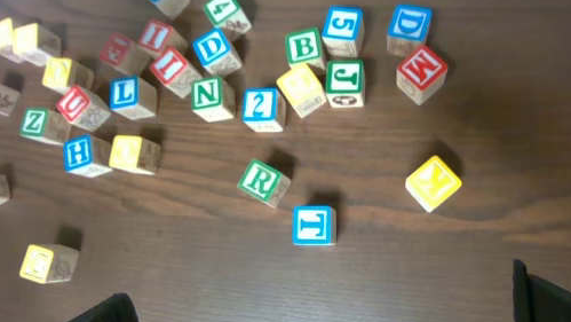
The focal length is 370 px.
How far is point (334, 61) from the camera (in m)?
0.315
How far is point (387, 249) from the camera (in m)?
0.308
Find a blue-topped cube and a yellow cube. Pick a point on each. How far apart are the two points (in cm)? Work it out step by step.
Blue-topped cube: at (315, 221), depth ~ 29.3 cm
Yellow cube: at (300, 85), depth ~ 31.7 cm
Offset in the image plane ~ 11.4 cm
Depth offset = 31.7 - 29.3 = 2.4 cm
Straight-line distance = sqrt(offset in the image plane**2 + depth offset**2) = sqrt(11.4**2 + 2.4**2) = 11.6 cm
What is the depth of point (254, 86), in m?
0.360
